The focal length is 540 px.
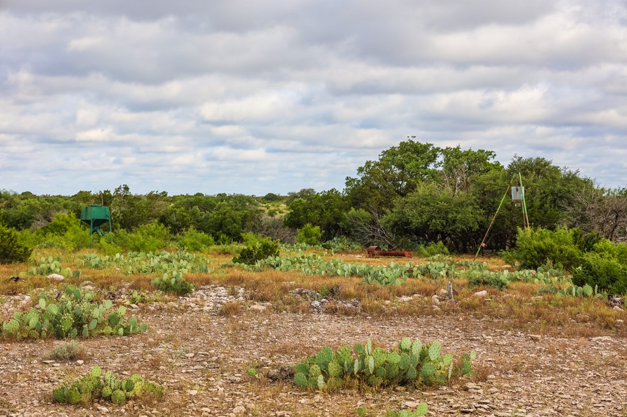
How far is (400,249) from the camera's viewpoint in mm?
31734

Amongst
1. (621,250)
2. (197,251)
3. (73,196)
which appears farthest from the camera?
(73,196)

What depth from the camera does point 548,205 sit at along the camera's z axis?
93.8 ft

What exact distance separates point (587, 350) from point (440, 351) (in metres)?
2.79

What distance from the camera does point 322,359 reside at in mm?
7219

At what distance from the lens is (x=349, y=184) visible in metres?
42.8

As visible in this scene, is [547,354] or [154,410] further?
[547,354]

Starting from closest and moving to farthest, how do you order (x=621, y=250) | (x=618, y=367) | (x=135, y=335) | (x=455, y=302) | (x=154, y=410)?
(x=154, y=410)
(x=618, y=367)
(x=135, y=335)
(x=455, y=302)
(x=621, y=250)

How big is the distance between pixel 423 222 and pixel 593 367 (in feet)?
74.0

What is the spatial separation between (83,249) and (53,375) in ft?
65.1

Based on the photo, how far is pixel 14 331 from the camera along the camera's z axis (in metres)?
9.20

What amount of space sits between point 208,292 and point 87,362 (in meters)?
5.56

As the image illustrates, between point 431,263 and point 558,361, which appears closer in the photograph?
point 558,361

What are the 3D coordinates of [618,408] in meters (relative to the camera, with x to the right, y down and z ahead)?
(3.56, 2.34, 6.28)

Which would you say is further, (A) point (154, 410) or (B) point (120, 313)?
(B) point (120, 313)

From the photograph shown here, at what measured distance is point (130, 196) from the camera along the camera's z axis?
38.4 metres

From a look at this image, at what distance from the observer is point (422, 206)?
3070 centimetres

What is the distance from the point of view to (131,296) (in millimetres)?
12508

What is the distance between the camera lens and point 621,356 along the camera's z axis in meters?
8.45

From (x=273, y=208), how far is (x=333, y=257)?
42635 millimetres

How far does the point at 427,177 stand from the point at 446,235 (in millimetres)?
12477

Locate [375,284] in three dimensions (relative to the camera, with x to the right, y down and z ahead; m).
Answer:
(1.60, 1.98, 13.99)

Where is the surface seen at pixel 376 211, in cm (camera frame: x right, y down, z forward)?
(427, 23, 3659)
